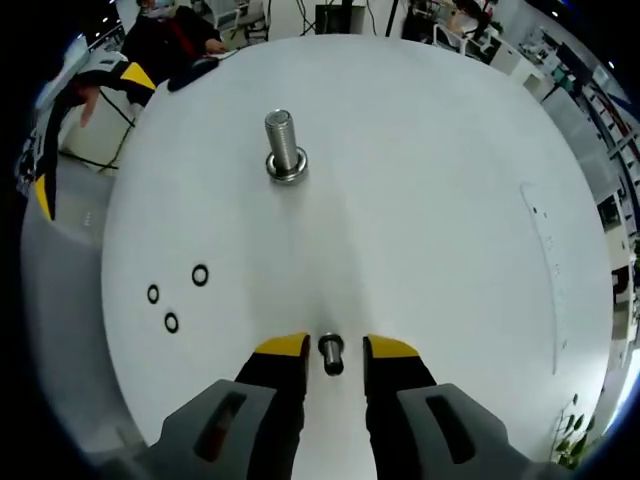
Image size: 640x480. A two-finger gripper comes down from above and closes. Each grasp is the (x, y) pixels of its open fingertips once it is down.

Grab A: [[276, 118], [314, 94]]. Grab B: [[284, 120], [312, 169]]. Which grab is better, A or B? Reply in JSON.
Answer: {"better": "B", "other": "misses"}

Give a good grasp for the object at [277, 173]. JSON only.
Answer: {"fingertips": [[257, 154], [310, 140]]}

